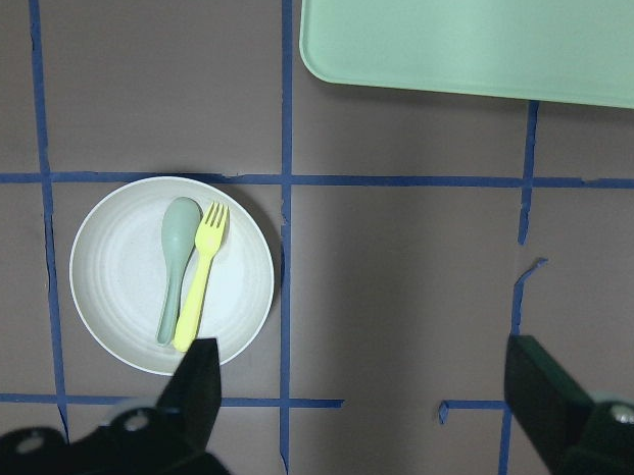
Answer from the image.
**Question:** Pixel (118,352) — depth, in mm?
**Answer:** 489 mm

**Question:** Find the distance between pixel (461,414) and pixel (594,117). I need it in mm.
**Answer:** 332 mm

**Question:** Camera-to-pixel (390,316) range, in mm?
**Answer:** 493 mm

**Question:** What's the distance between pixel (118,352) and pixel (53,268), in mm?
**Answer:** 108 mm

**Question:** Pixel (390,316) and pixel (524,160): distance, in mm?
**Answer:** 205 mm

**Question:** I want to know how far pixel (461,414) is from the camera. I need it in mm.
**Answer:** 509 mm

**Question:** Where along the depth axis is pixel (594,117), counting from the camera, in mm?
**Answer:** 460 mm

